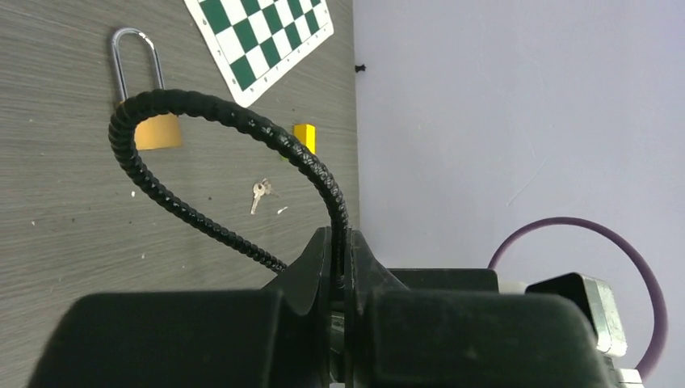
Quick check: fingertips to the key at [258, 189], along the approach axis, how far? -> ~24.0 centimetres.
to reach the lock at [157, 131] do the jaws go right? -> No.
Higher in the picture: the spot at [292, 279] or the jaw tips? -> The jaw tips.
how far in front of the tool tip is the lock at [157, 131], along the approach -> ~18.6 centimetres.
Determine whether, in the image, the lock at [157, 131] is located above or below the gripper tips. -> Above.
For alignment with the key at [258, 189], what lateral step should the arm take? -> Left: 11.5 centimetres.
